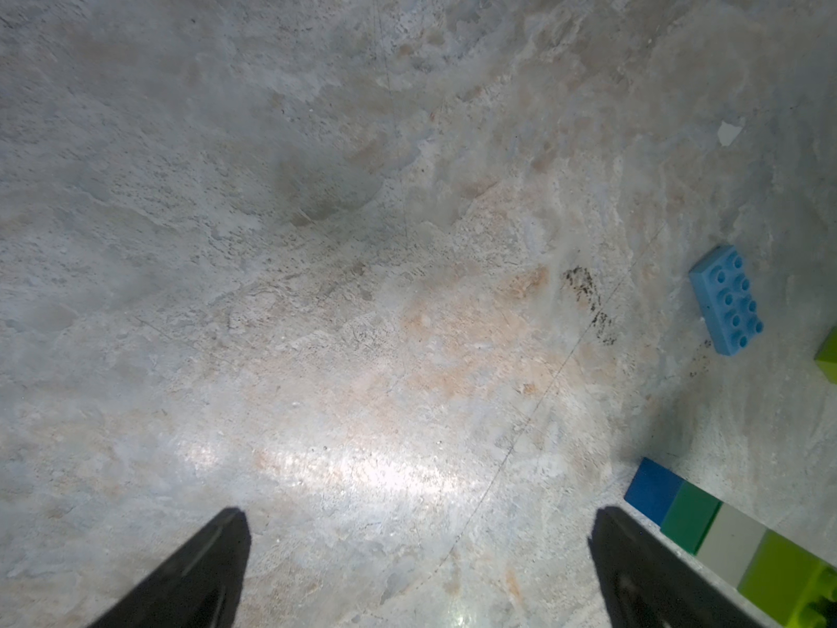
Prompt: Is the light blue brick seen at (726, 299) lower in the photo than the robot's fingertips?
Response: No.

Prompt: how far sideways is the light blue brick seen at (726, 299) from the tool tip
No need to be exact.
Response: Right: 20 centimetres.

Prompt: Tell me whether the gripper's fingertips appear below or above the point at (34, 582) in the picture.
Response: Above.

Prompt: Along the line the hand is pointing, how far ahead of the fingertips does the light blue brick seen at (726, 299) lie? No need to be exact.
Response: Approximately 15 centimetres.

